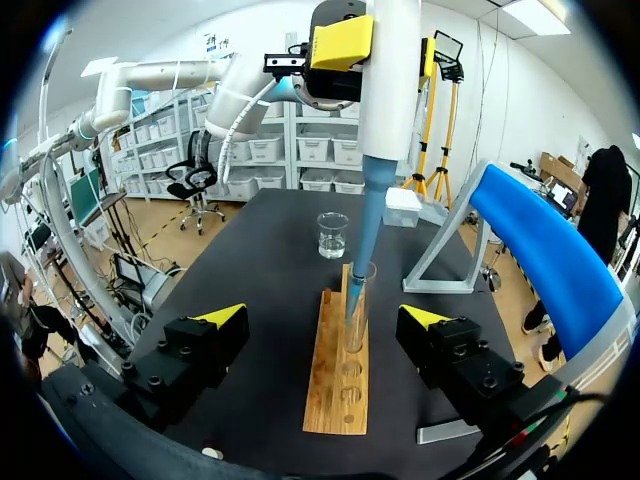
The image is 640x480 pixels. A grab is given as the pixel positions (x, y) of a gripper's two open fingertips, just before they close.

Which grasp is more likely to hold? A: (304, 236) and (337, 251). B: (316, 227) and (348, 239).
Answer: B

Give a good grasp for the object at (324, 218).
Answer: [[312, 231], [351, 232]]

